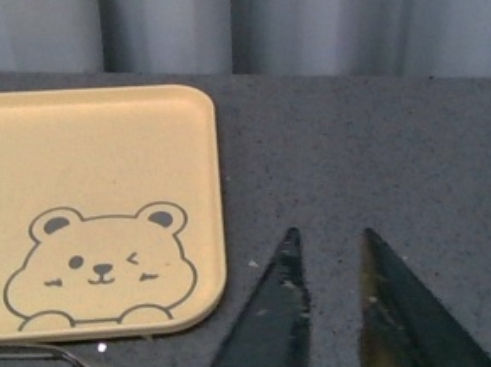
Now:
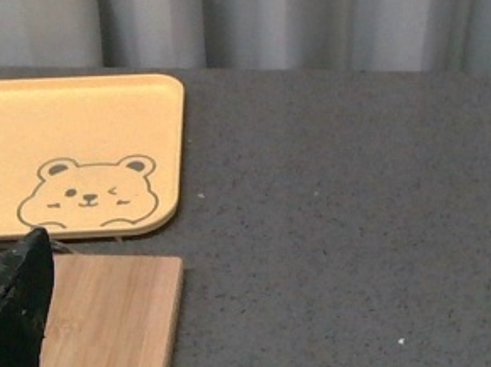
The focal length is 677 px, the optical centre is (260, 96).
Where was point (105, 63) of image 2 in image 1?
[107, 67]
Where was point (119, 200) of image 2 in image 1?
[143, 273]
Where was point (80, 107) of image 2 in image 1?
[80, 131]
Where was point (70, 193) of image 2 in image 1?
[75, 263]
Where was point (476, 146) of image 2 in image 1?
out of view
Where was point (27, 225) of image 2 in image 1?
[19, 317]
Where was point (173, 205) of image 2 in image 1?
[219, 282]
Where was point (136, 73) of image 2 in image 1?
[149, 83]
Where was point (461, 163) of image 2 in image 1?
out of view
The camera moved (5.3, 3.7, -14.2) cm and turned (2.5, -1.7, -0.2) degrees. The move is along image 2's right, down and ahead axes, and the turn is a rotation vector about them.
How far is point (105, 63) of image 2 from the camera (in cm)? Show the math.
In image 1: (107, 67)
Lens distortion: small
Without the rotation = (107, 67) rotated by (-2.5, 1.7, 0.2) degrees = (128, 96)
Shift in y = 96 - 63 = 33 px
Pixels from centre = 96 - 96 = 0 px
Depth = (focal length × move down - pixels from centre × move ahead) / shift = (677 × 3.7 - 0 × (-14.2)) / 33 = (2504.9 - 0) / 33 = 2504.9 / 33 = 75.9 cm
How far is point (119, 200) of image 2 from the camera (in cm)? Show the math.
In image 1: (143, 273)
Lens distortion: small
Without the rotation = (143, 273) rotated by (-2.5, 1.7, 0.2) degrees = (162, 304)
Shift in y = 304 - 200 = 104 px
Pixels from centre = 304 - 96 = 208 px
Depth = (focal length × move down - pixels from centre × move ahead) / shift = (677 × 3.7 - 208 × (-14.2)) / 104 = (2504.9 - (-2953.6)) / 104 = 5458.5 / 104 = 52.5 cm
